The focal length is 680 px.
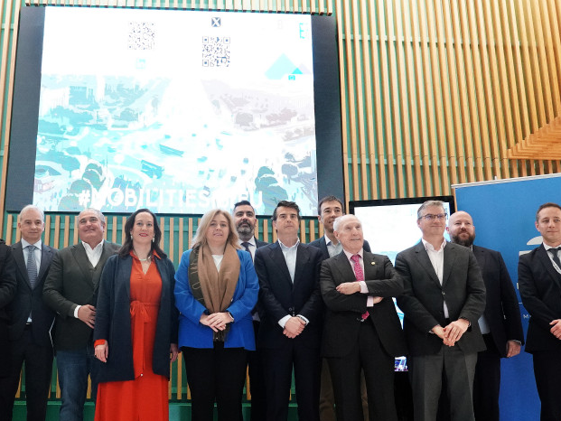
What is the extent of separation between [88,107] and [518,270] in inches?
135

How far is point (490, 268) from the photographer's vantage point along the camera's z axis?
4188 mm

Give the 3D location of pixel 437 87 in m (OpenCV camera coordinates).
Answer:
(1.37, -1.09, 6.24)

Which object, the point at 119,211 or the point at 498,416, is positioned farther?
the point at 119,211

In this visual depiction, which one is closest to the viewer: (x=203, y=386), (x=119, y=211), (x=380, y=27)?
(x=203, y=386)

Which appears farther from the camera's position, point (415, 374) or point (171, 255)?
point (171, 255)

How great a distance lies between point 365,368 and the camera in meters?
3.60

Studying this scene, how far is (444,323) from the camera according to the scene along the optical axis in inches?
148

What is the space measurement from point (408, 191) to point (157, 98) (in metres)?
2.27

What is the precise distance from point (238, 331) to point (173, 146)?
2373mm

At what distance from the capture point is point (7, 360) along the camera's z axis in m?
3.49

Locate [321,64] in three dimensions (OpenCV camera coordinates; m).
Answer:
(0.34, -1.26, 5.92)

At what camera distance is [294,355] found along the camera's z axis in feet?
12.0

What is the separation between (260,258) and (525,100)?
3.65 meters

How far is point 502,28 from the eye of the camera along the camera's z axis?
652 cm

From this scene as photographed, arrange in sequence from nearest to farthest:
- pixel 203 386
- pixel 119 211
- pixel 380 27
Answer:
1. pixel 203 386
2. pixel 119 211
3. pixel 380 27

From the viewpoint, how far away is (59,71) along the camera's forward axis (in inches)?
215

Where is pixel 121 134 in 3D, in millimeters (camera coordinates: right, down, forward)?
(-1303, -626, 5423)

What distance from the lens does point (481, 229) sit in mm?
4701

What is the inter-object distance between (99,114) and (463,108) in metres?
3.19

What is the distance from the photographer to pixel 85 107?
544cm

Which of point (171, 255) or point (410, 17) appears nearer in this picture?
point (171, 255)

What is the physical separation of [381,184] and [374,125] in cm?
55
